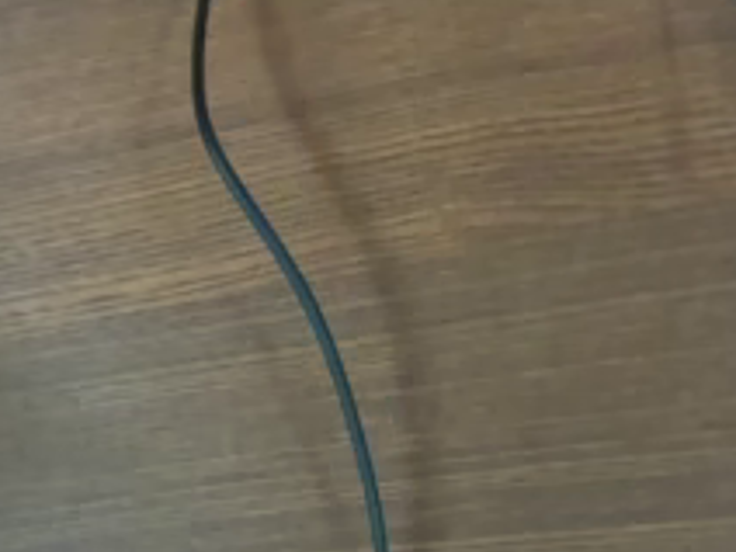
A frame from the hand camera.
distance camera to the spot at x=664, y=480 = 13 in
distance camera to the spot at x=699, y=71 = 14 in
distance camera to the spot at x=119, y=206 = 14 in
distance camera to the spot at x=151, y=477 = 14 in
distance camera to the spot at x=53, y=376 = 14 in
